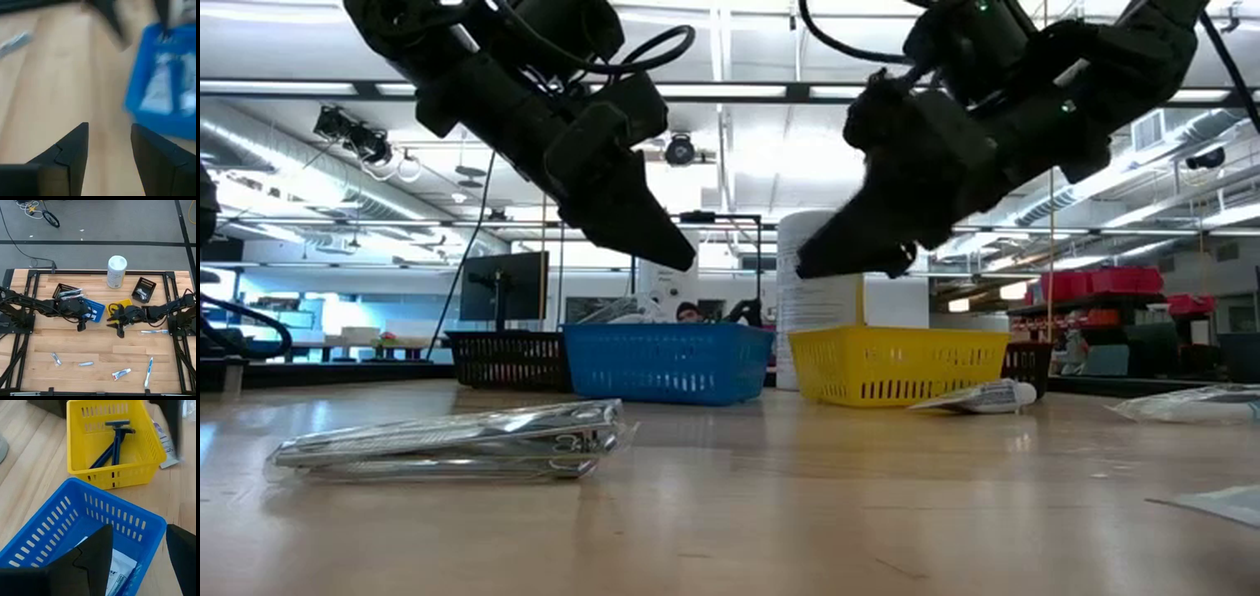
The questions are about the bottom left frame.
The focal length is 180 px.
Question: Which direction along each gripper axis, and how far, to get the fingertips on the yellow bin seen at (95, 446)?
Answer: 5.9 centimetres to the left, 4.1 centimetres up, 21.4 centimetres forward.

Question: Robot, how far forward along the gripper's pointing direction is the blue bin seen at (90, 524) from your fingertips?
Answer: Roughly 10.3 centimetres.

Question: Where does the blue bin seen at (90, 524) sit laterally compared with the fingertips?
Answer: 5.2 centimetres to the left.

